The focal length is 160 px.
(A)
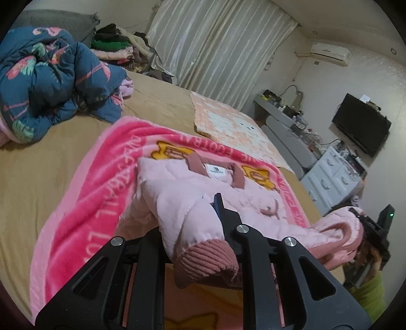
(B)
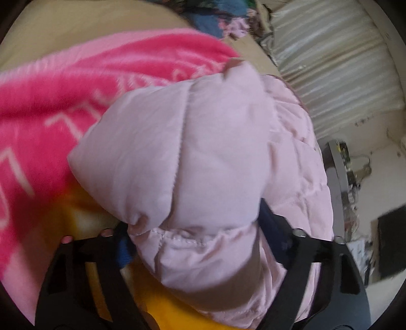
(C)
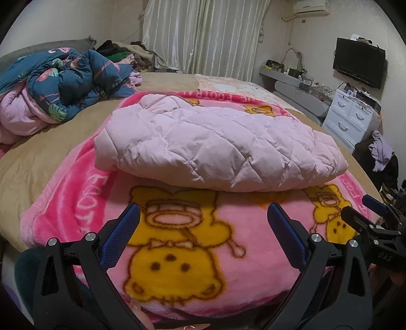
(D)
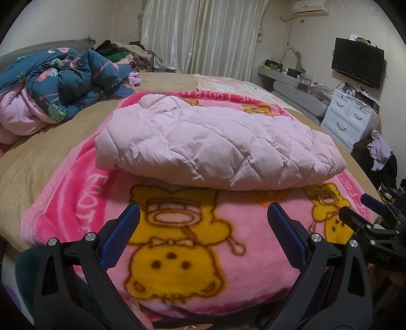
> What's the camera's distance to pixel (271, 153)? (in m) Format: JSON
{"result_m": 0.27}
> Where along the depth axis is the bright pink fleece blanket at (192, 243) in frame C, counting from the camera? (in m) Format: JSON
{"result_m": 0.21}
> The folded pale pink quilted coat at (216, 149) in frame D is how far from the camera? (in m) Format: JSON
{"result_m": 0.24}
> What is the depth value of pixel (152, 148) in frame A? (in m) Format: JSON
{"result_m": 0.54}
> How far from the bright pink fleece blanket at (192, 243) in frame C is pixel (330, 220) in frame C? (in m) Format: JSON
{"result_m": 0.31}
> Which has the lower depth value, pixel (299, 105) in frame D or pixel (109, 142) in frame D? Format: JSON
{"result": "pixel (109, 142) in frame D"}
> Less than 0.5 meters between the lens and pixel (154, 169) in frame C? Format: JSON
{"result": true}
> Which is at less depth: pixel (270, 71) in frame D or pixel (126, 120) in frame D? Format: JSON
{"result": "pixel (126, 120) in frame D"}
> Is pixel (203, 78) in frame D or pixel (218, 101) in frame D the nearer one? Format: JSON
{"result": "pixel (218, 101) in frame D"}
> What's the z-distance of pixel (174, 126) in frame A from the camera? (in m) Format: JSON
{"result_m": 0.78}
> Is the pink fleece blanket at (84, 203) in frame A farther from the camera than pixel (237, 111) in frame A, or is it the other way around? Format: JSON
{"result": "pixel (237, 111) in frame A"}
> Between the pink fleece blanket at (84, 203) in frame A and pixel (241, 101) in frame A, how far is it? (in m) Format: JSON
{"result_m": 2.92}
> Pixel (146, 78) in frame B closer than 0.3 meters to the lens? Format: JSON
{"result": true}
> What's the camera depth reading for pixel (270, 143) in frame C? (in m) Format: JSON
{"result_m": 0.28}
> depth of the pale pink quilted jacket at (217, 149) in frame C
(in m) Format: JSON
{"result_m": 0.24}
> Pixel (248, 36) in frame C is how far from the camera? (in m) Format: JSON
{"result_m": 2.11}
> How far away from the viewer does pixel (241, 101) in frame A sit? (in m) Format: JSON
{"result_m": 2.73}
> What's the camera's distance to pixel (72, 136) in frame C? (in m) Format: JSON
{"result_m": 0.43}
